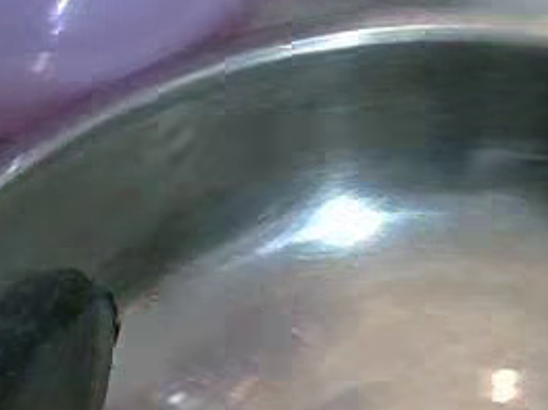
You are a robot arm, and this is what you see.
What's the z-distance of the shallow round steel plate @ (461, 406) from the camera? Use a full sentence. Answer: In this image, the depth of the shallow round steel plate @ (461, 406) is roughly 12.3 cm.
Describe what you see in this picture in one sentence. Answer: A blurry close-up shows the inside of a shiny round metal dish with bright reflections, a dark fingertip-like shape at the lower left and something glossy and purple at the upper left.
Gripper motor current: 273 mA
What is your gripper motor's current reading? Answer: 273 mA
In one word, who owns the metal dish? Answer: Unknown
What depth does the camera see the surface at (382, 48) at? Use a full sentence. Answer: Measured from the camera, the surface at (382, 48) is 13.0 cm away.
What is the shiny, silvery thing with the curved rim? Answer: It looks like a round metal dish, such as a plate or bowl.
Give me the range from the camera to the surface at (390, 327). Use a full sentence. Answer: From the lens, the surface at (390, 327) is about 13.1 cm away.
